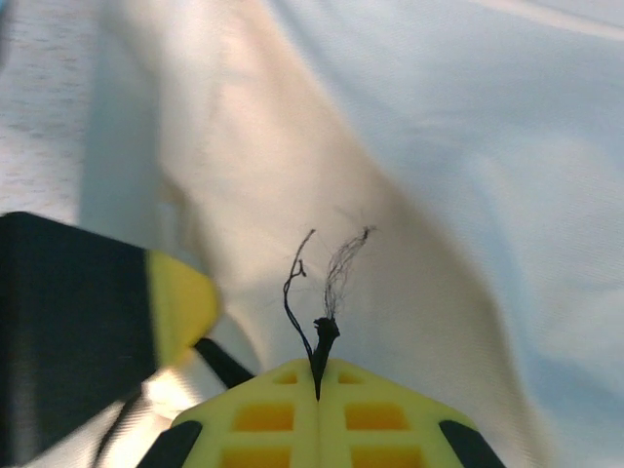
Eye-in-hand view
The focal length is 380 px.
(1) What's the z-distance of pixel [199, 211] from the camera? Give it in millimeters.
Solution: It's roughly 210 millimeters from the lens.
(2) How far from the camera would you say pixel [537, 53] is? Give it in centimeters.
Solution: Close to 20.8 centimeters.
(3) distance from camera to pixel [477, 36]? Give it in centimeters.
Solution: Roughly 21.2 centimeters from the viewpoint.
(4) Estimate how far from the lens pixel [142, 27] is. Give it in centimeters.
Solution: It's about 21.7 centimeters away.
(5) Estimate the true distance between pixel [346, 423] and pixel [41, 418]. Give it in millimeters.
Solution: I'd say 74 millimeters.
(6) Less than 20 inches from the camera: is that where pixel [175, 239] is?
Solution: yes
